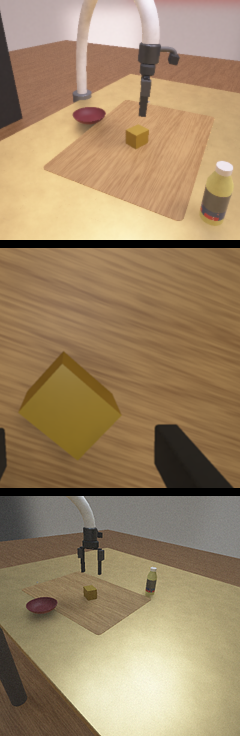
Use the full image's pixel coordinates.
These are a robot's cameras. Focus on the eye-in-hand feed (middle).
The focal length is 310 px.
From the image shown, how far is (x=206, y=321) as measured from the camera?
0.908 feet

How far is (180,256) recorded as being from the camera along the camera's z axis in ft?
0.855

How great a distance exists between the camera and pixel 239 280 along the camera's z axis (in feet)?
0.896

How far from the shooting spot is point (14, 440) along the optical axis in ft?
0.899

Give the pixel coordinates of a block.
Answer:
[70,406]

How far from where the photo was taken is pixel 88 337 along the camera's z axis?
0.264m

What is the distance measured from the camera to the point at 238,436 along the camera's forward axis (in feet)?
1.008

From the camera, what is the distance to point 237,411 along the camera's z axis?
0.988 feet
